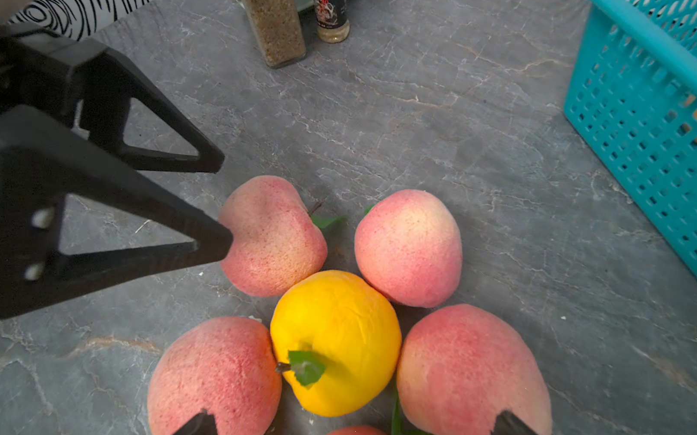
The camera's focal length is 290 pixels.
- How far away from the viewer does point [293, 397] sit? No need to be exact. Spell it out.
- Eight inches.
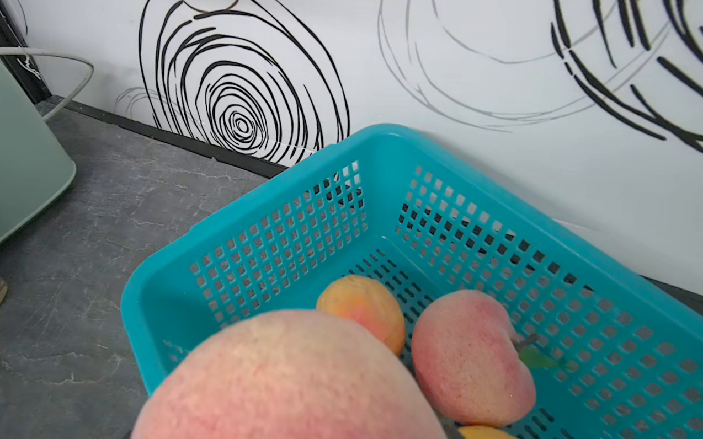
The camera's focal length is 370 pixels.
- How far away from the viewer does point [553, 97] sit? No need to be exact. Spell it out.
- Thirteen inches.
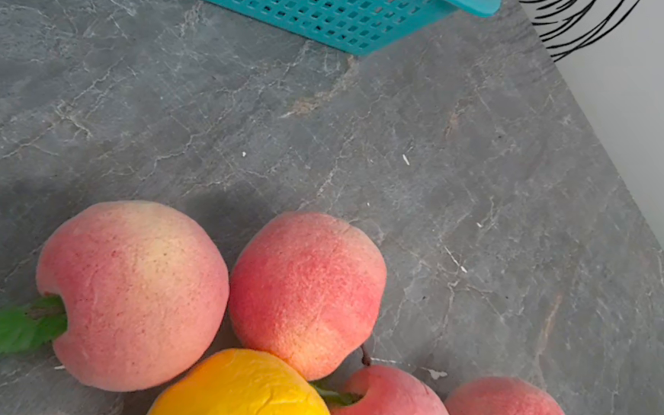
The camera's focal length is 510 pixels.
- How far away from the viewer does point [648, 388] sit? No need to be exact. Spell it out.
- Nineteen inches.
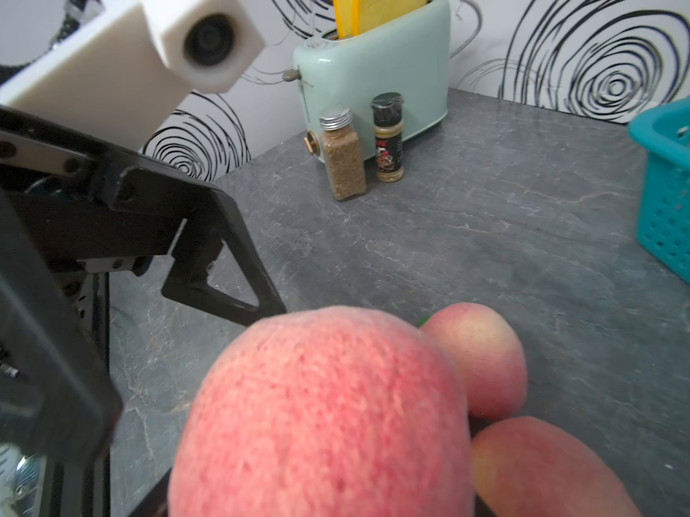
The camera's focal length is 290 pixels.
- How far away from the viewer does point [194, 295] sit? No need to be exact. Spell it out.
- Six inches.
